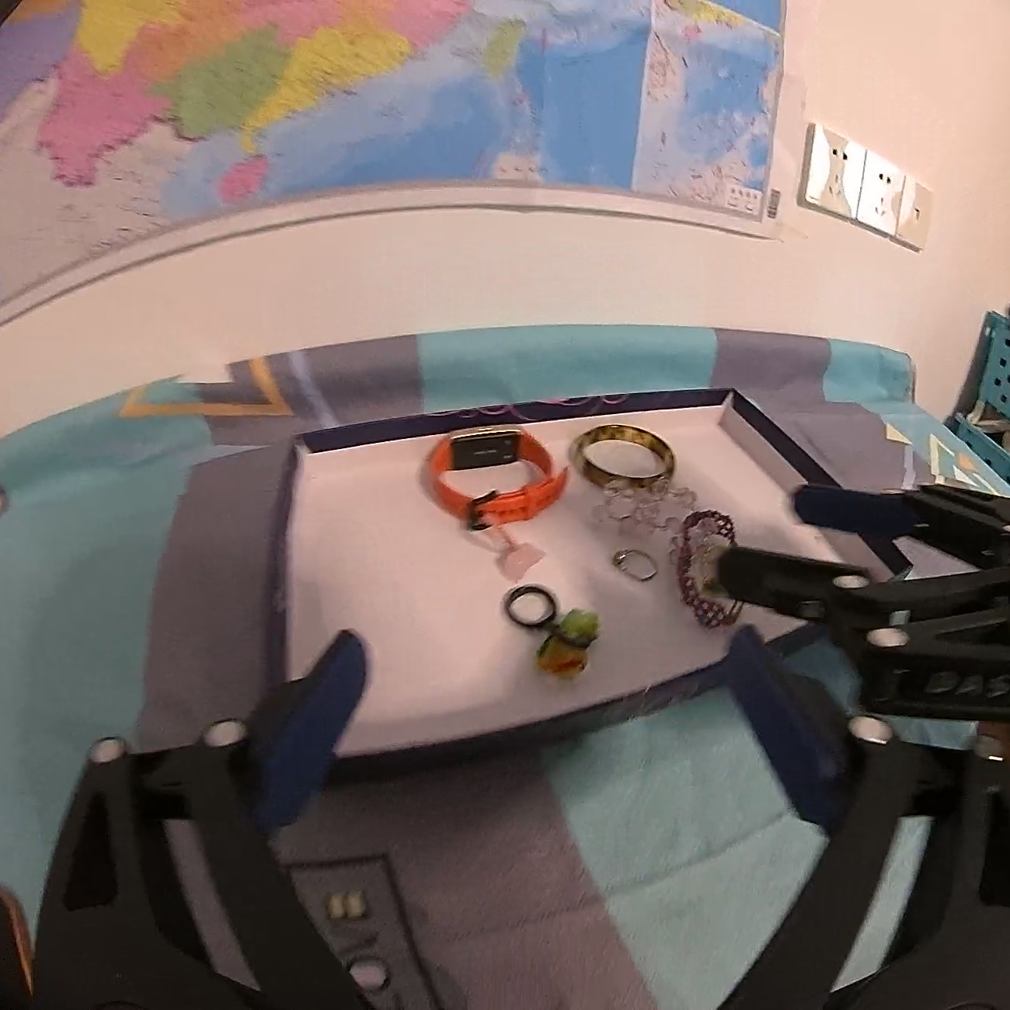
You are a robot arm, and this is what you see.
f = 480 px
| the orange watch @ 486,447 - width | 6.8 cm. |
| camera-to-map @ 581,103 distance | 24.7 cm. |
